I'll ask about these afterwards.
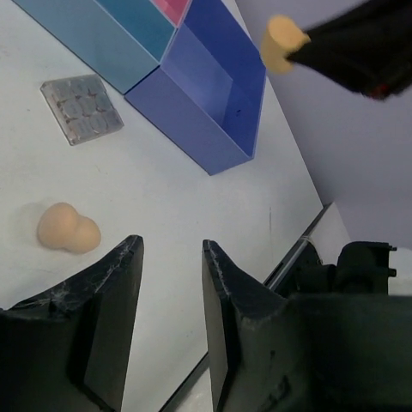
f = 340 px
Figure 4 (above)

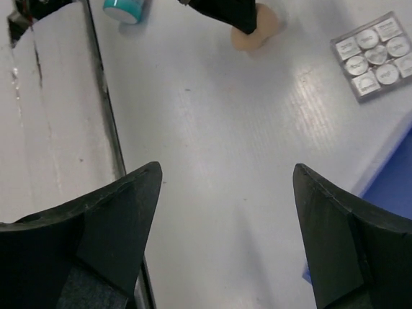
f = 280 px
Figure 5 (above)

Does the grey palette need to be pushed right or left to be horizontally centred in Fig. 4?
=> Right
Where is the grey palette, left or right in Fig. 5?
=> Right
